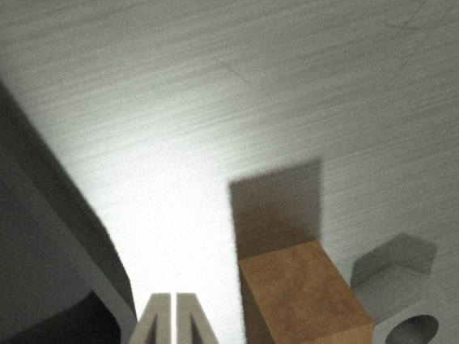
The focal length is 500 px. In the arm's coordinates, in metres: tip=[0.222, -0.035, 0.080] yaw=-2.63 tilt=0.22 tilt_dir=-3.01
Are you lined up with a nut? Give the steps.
Nut: pixel (403, 302)
Going straight down, the gripper lands at: (133, 156)
Error right in the picture ≈ 0.106 m
Error up in the picture ≈ -0.073 m
Picture right, in the arm's axes = (cos(yaw), sin(yaw)) = (cos(-2.63), sin(-2.63)) = (-0.872, -0.490)
Picture up, in the arm's axes = (-sin(yaw), cos(yaw)) = (0.490, -0.872)
Move = error right · picture right + error up · picture up = 0.106 · (-0.872, -0.490) + (-0.073) · (0.490, -0.872) = (-0.128, 0.012) m
Goal = tip + move = (0.222, -0.035) + (-0.128, 0.012) = (0.094, -0.023) m
Length of the move = √((-0.128)² + 0.012²) = 0.129 m
Lined up (within 0.02 m)? 0.129 ≥ 0.02, so no
